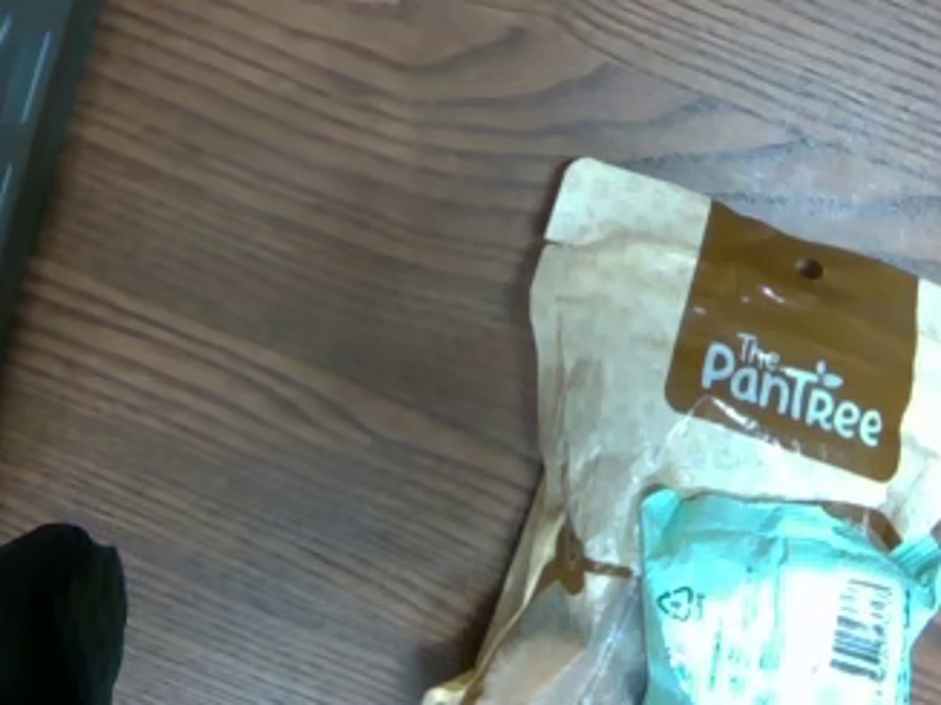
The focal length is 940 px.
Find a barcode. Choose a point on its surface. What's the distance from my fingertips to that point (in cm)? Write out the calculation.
Where the fingertips would meet: at (548, 583), depth ≈ 9.5 cm
Barcode: at (864, 605), depth ≈ 23.7 cm
Ahead = object depth − fingertip depth = 23.7 − 9.5 = 14.2 cm
Right of the fingertips ≈ 7.9 cm
Down from the fingertips ≈ 5.6 cm
Straight-line distance = √(ahead² + right² + down²) = √(14.2² + 7.9² + 5.6²) = 17.2 cm
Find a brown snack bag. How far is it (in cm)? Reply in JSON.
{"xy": [764, 369], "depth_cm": 25.7}
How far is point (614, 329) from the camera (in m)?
0.258
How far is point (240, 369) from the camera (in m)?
0.292
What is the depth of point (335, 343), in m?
0.291
